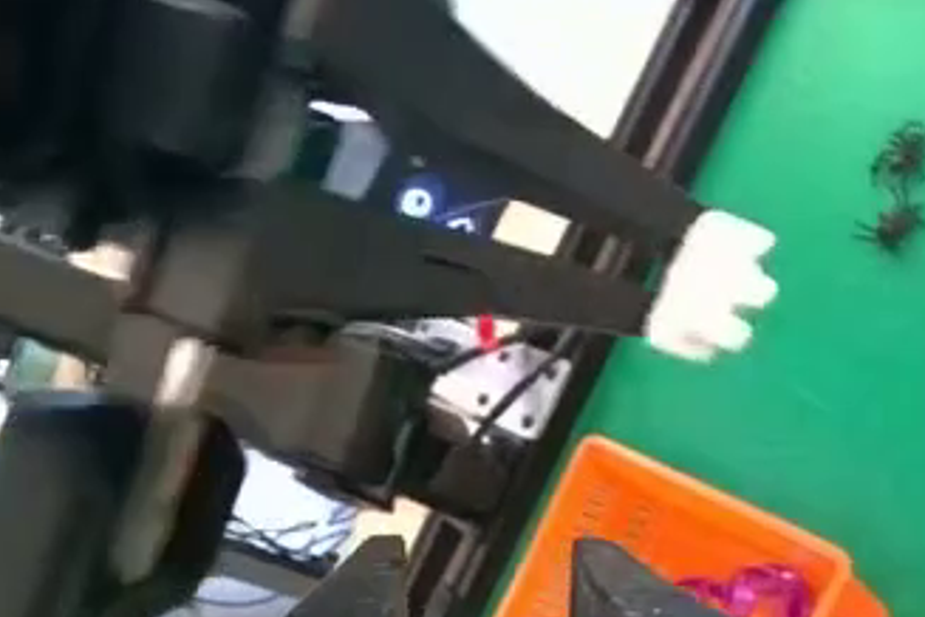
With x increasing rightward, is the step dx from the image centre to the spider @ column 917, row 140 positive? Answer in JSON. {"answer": "yes"}
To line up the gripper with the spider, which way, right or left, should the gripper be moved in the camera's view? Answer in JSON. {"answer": "right"}
